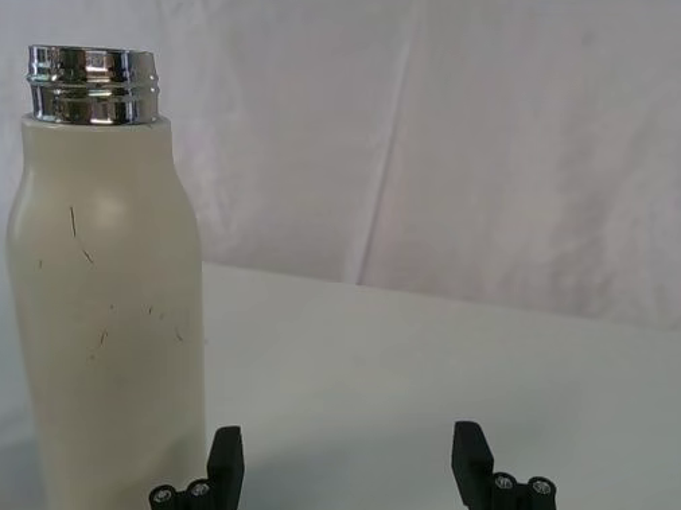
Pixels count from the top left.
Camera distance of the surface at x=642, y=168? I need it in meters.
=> 0.533 m
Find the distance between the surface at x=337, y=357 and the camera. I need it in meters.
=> 0.435 m
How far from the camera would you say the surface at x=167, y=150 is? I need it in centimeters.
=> 17.8 cm
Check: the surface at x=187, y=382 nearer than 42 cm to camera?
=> yes
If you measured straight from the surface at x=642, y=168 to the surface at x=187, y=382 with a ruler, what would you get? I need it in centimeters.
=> 50.9 cm
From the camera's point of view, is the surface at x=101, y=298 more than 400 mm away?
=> no
